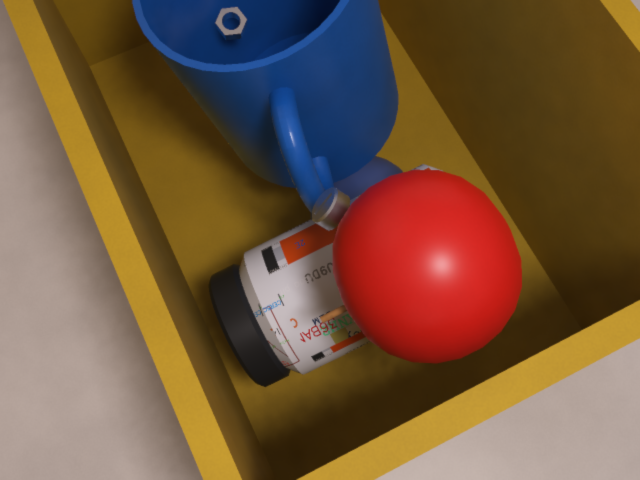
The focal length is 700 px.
Estimate the camera's range to the nut @ (227, 15). Tell me briefly.
Maybe 33.1 centimeters.
Estimate the camera's range to the mug @ (308, 74). Tell me briefly.
Maybe 26.0 centimeters.
Estimate the camera's range to point (555, 298). Tell me briefly.
Maybe 38.5 centimeters.
Estimate the camera's range to point (520, 241). Tell me briefly.
Maybe 39.6 centimeters.
Estimate the camera's range to point (481, 114). Tell me briefly.
Maybe 37.8 centimeters.
